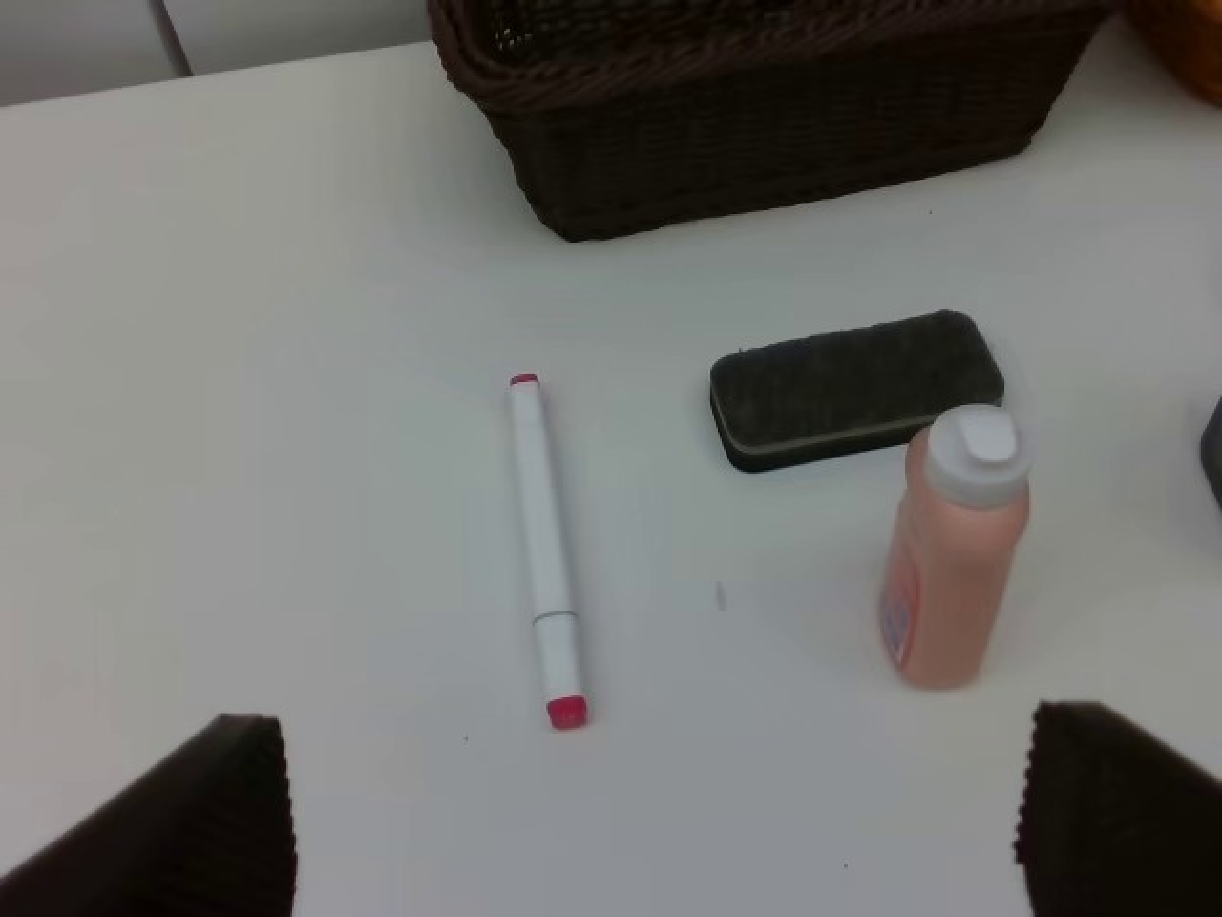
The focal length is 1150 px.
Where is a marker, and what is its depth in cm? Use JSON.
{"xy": [554, 616], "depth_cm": 40.1}
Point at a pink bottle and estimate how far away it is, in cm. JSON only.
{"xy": [965, 507], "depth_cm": 32.4}
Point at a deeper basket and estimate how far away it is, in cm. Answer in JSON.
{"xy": [638, 113], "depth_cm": 47.3}
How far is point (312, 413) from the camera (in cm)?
48.3
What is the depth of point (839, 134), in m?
0.509
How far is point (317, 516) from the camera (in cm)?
45.1
